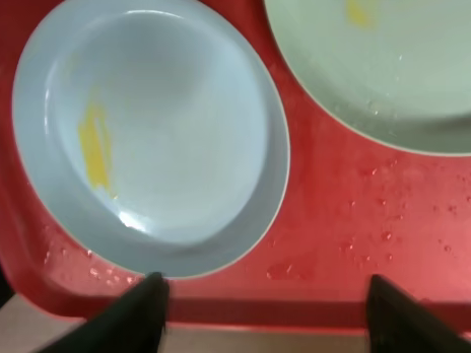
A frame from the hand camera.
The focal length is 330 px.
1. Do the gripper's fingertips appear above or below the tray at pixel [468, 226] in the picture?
below
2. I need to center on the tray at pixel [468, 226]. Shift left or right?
right
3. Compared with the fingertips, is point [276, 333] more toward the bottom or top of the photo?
bottom
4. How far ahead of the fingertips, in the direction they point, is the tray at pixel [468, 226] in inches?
3.9 inches
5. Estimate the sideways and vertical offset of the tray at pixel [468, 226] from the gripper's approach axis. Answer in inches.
right 5.0 inches / down 1.8 inches
